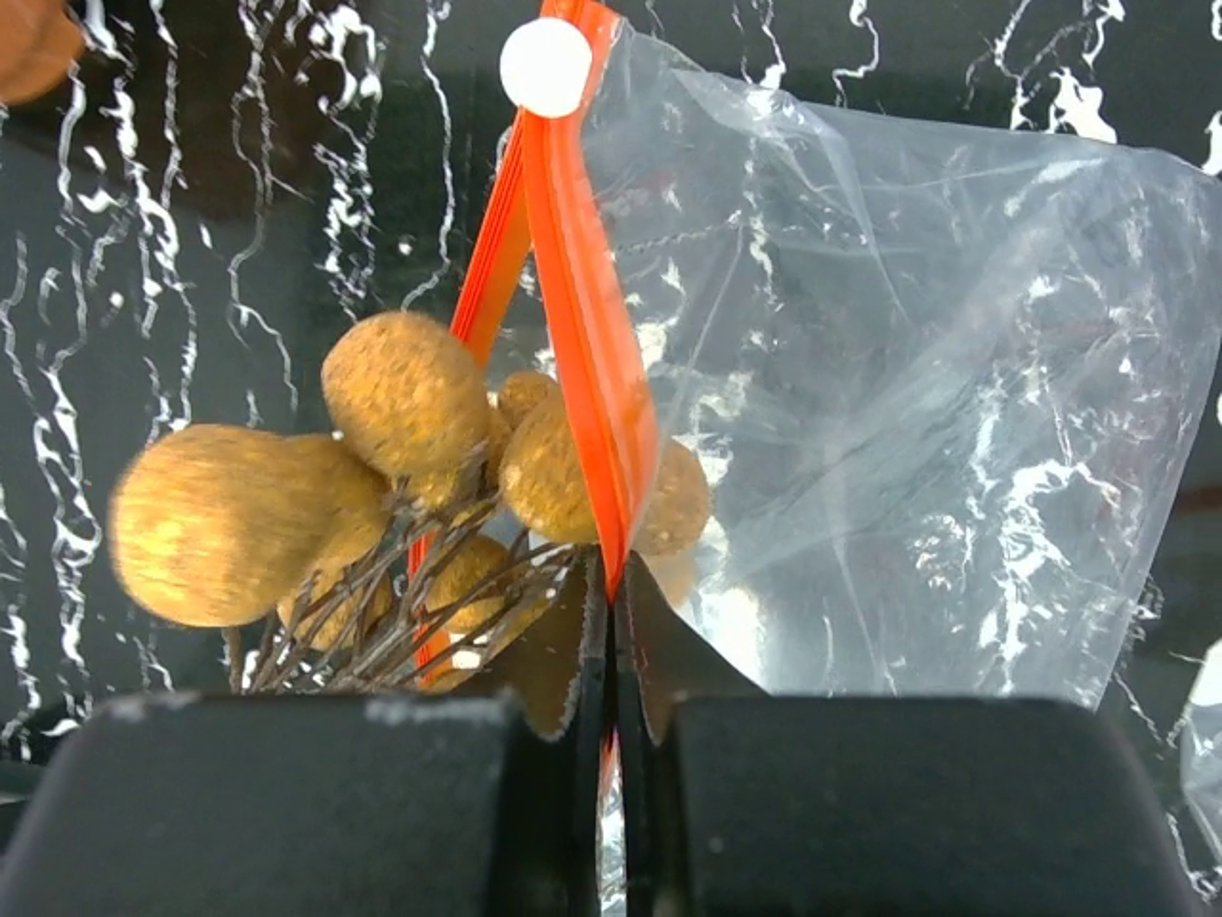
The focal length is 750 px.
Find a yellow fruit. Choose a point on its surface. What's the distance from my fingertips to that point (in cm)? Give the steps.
Where the fingertips would meet: pixel (609, 564), depth ≈ 14.9 cm
Yellow fruit: pixel (405, 396), depth ≈ 12.7 cm
Ahead = object depth - fingertip depth = 12.7 - 14.9 = -2.2 cm
Right of the fingertips ≈ -3.4 cm
Down from the fingertips ≈ -3.1 cm
Straight-line distance = √(ahead² + right² + down²) = √((-2.2)² + (-3.4)² + (-3.1)²) = 5.1 cm
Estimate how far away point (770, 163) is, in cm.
31.4
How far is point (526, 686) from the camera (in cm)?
8.1
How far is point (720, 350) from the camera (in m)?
0.325
